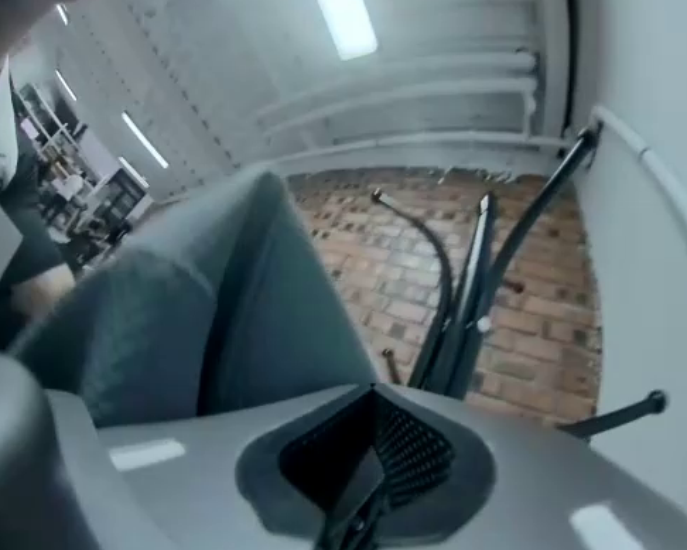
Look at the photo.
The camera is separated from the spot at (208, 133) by 2317 mm.
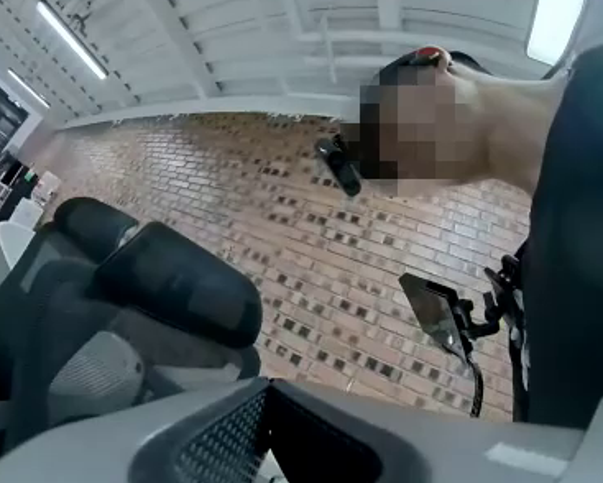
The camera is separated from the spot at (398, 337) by 983 mm.
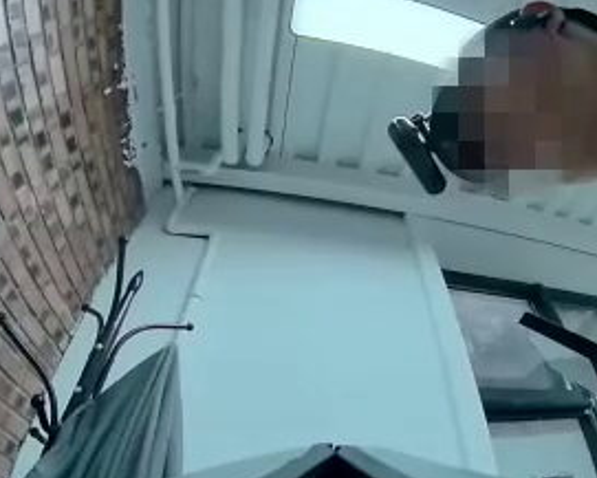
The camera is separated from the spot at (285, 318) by 1185 mm.
